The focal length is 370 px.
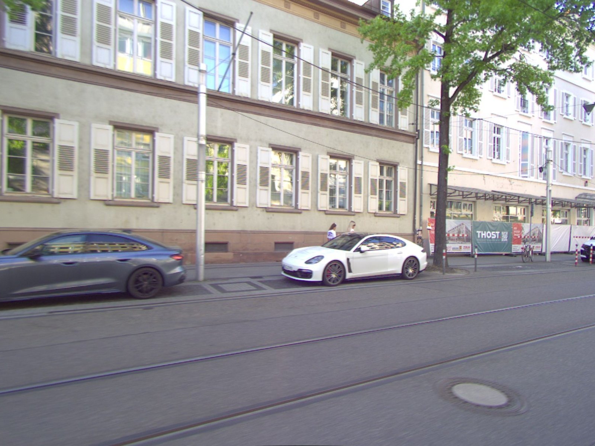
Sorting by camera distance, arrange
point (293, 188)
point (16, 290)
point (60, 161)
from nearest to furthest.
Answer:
1. point (16, 290)
2. point (60, 161)
3. point (293, 188)

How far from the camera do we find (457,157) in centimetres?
2096

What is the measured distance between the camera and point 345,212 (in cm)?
1698

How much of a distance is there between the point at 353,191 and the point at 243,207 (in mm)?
5466

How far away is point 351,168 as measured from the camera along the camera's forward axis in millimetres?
17064

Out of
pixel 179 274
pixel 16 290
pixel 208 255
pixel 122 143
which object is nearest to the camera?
pixel 16 290

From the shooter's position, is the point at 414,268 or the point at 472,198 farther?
the point at 472,198

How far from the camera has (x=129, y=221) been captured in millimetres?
12455

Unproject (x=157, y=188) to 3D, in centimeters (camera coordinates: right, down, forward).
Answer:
(-490, -114, 1287)

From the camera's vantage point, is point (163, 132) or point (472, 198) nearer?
point (163, 132)

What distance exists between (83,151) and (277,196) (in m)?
7.18

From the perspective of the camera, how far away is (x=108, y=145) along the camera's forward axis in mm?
12099

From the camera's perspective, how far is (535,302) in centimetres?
750

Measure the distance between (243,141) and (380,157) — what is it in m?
7.14

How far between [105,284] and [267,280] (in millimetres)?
4057

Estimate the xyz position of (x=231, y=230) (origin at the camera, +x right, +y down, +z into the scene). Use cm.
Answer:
(-255, 29, 1415)

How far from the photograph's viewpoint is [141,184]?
13.2 meters

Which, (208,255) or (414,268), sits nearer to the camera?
(414,268)

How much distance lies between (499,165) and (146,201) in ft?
68.4

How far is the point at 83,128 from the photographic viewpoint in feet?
38.7

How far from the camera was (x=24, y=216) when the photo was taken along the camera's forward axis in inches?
435

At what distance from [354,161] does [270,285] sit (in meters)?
9.38

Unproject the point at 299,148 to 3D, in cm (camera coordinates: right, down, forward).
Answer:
(7, -307, 1573)
